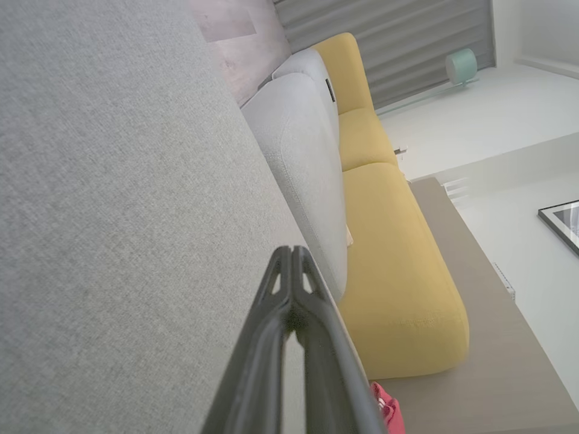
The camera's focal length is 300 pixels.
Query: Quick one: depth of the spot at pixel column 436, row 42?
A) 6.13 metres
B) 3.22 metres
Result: B
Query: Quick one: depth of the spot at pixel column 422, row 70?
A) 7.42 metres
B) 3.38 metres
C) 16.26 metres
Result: B
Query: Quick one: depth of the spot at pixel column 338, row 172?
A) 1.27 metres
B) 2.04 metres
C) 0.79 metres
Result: A
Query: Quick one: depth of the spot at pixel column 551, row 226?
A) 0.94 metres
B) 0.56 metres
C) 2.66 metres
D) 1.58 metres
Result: D
